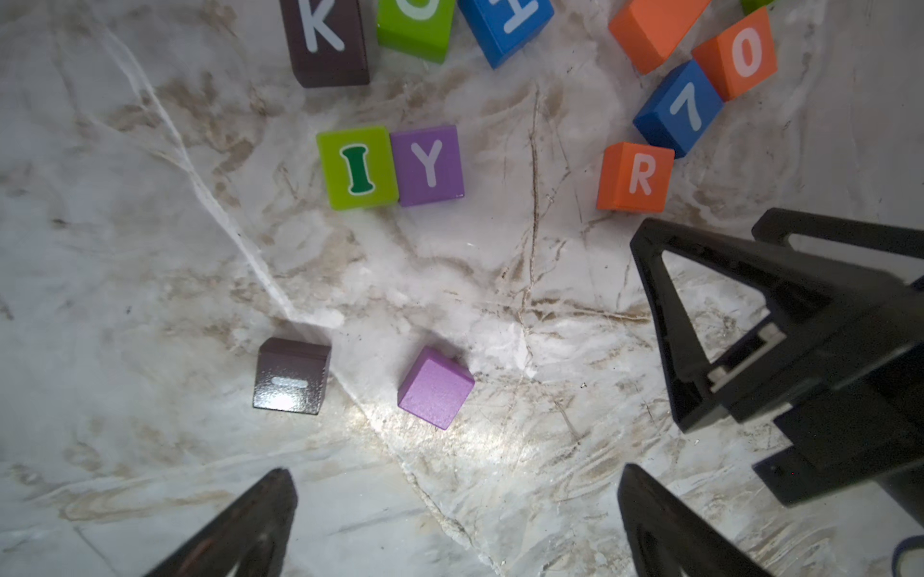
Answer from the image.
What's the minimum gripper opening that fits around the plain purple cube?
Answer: about 3.2 cm
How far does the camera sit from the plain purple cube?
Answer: about 16.5 cm
